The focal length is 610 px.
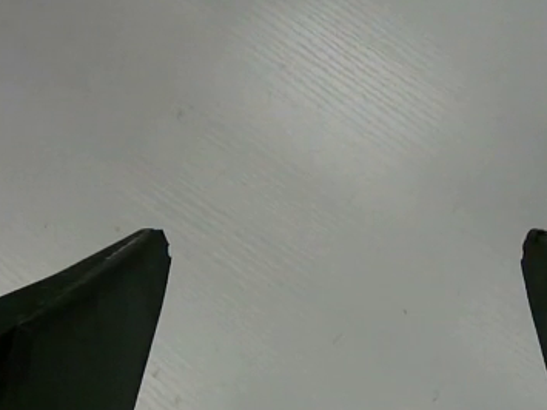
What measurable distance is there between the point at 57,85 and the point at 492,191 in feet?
0.788

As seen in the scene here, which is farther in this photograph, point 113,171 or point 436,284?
point 113,171

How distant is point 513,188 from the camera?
0.963 ft

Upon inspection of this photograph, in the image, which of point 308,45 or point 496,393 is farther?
point 308,45

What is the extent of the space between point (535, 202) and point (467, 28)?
0.097 meters

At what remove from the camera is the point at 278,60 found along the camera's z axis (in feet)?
1.057

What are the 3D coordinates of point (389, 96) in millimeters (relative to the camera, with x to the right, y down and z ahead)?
(60, -57, 310)

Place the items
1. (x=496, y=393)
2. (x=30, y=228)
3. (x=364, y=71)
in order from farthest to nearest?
(x=30, y=228) → (x=364, y=71) → (x=496, y=393)

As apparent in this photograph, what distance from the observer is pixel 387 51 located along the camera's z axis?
31.2 centimetres

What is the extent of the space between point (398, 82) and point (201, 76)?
0.347 feet

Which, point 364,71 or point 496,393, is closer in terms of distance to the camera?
point 496,393

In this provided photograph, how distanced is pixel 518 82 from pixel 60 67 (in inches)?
9.76

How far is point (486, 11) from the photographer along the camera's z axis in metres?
0.304

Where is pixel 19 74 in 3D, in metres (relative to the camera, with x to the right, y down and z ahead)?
(-0.141, -0.073, 0.349)

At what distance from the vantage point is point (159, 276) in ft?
0.500

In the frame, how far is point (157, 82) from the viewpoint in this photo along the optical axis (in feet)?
1.094

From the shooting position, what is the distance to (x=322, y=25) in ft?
1.049

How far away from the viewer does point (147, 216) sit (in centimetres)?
32.7

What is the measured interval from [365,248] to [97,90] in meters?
0.169

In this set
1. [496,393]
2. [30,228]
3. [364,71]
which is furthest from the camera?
[30,228]

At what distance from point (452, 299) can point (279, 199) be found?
0.327 ft

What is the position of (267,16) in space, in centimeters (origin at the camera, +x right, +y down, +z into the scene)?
(-0.3, -10.3, 32.6)

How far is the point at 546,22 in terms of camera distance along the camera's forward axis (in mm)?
298
